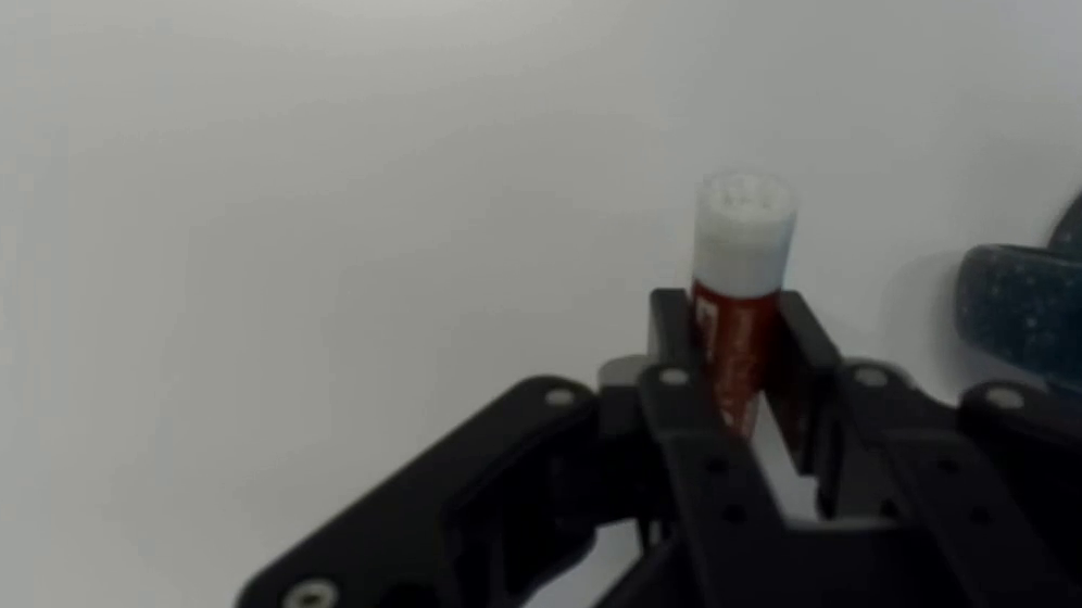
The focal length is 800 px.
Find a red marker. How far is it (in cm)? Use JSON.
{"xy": [743, 231], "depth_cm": 15.2}
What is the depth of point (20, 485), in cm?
20.3
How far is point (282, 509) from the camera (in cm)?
21.0
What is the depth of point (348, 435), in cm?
20.9
